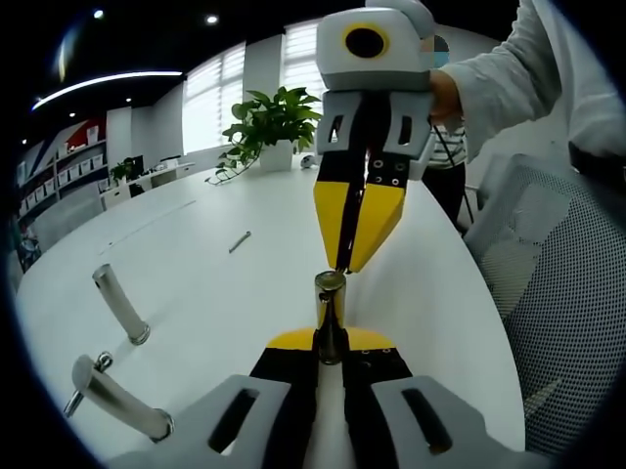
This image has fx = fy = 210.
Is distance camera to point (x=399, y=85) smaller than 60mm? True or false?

false

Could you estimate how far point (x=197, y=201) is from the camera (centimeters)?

Its depth is about 44.4cm.

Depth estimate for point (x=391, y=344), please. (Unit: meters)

That's 0.086m.

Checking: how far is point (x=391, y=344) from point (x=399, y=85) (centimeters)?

Just about 15.9cm.

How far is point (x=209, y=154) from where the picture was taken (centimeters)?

Roughly 297.7cm.

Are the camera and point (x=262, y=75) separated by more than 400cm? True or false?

false

